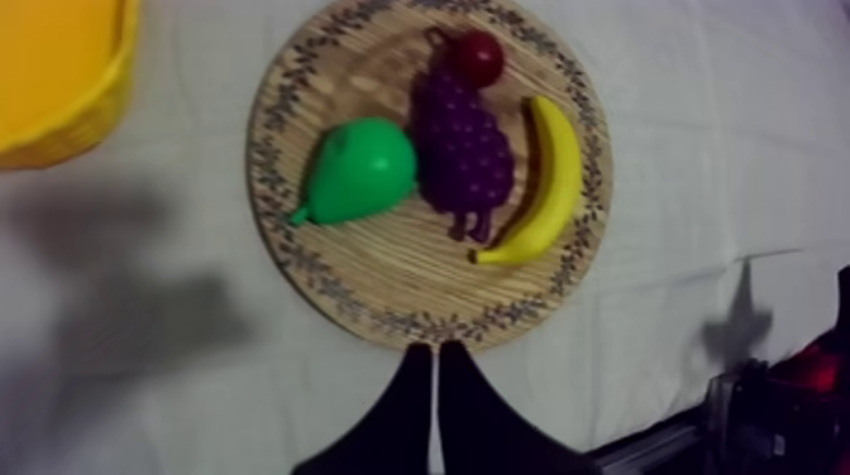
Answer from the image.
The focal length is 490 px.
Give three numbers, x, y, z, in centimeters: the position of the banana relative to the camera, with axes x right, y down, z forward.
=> (8.8, -0.4, 39.4)
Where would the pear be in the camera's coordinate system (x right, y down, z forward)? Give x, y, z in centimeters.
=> (-4.2, -4.1, 32.3)
